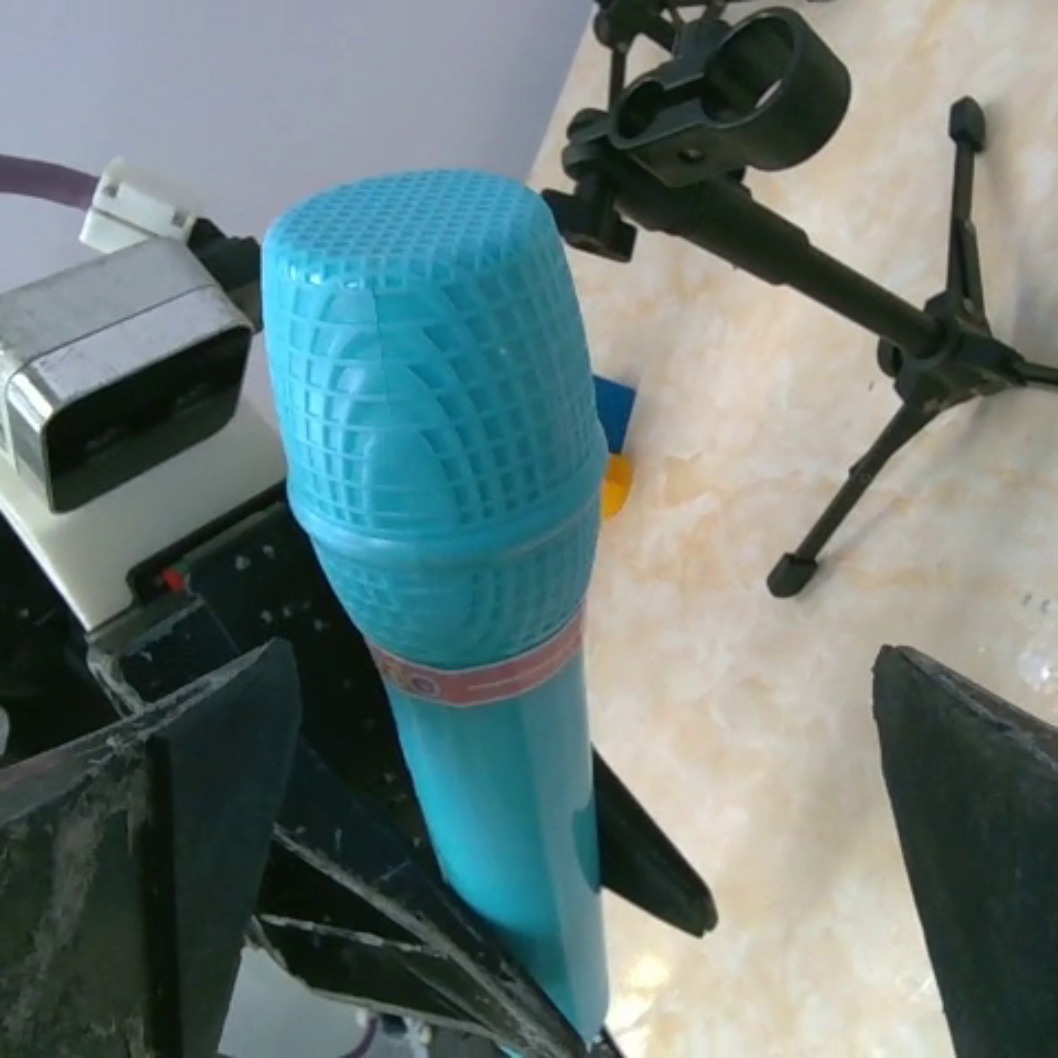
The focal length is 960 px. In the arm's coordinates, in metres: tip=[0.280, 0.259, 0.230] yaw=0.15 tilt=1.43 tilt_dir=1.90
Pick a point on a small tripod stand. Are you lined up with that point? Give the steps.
Small tripod stand: at (737, 109)
Going straight down, the gripper lands at: (585, 667)
Gap right in the image ≈ 0.015 m
Gap up in the image ≈ 0.137 m
Image right, in the arm's axes = (cos(yaw), sin(yaw)) = (cos(0.15), sin(0.15)) = (0.989, 0.149)
Image up, in the arm's axes = (-sin(yaw), cos(yaw)) = (-0.149, 0.989)
Move = gap right × image right + gap up × image up = 0.015 × (0.989, 0.149) + 0.137 × (-0.149, 0.989) = (-0.006, 0.138) m
Goal = tip + move = (0.280, 0.259) + (-0.006, 0.138) = (0.274, 0.397) m
Distance to move = √((-0.006)² + 0.138²) = 0.138 m
Lined up (within 0.02 m)? 0.138 ≥ 0.02, so no
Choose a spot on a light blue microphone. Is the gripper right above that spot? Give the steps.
Light blue microphone: at (419, 298)
Going straight down, the gripper lands at: (585, 667)
Gap right in the image ≈ 0.034 m (measured parallel to the ground, though from here the point appears left of the landing spot)
Gap up in the image ≈ 0.023 m
Image right, in the arm's axes = (cos(yaw), sin(yaw)) = (cos(0.15), sin(0.15)) = (0.989, 0.149)
Image up, in the arm's axes = (-sin(yaw), cos(yaw)) = (-0.149, 0.989)
Move = gap right × image right + gap up × image up = 0.034 × (0.989, 0.149) + 0.023 × (-0.149, 0.989) = (0.030, 0.028) m
Goal = tip + move = (0.280, 0.259) + (0.030, 0.028) = (0.310, 0.287) m
Distance to move = √(0.030² + 0.028²) = 0.041 m
Lined up (within 0.02 m)? 0.041 ≥ 0.02, so no
